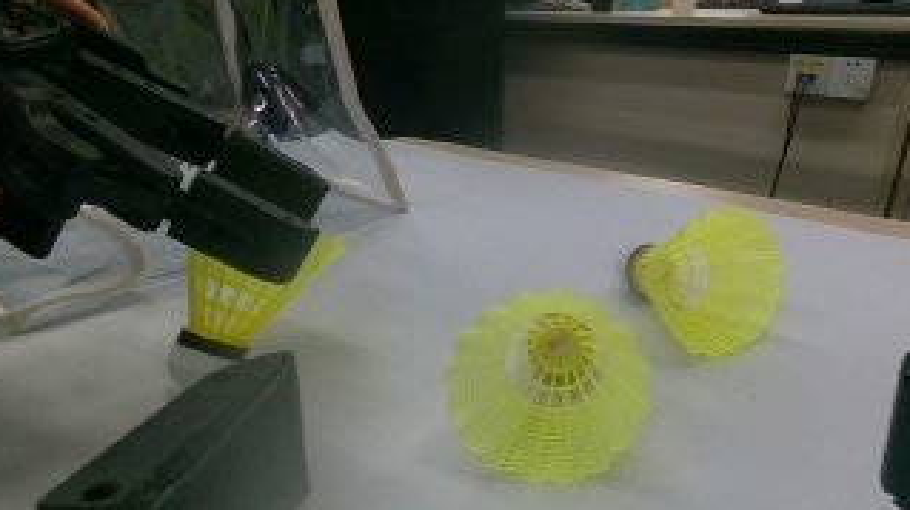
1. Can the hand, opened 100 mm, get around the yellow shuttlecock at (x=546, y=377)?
yep
